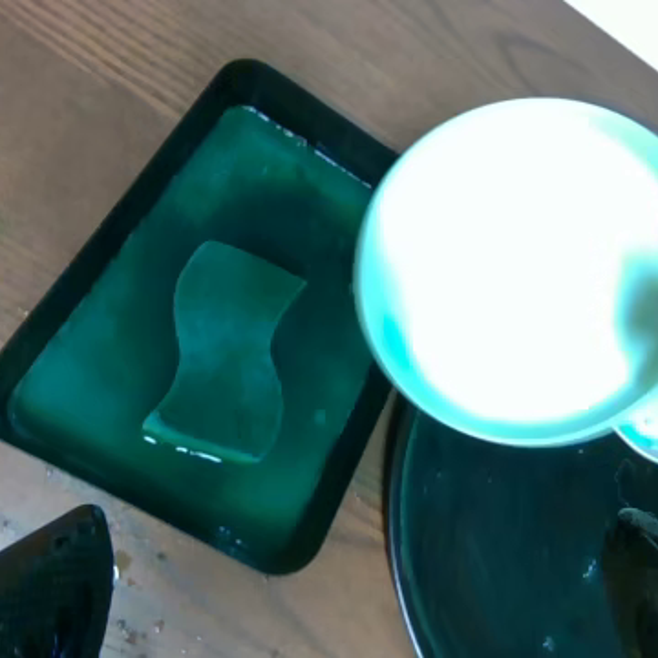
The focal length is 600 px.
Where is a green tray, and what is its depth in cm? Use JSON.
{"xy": [181, 381], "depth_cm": 34.1}
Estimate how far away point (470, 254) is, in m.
0.290
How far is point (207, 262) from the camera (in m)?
0.347
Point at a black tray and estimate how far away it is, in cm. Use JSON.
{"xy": [185, 492], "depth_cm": 33.0}
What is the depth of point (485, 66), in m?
0.498
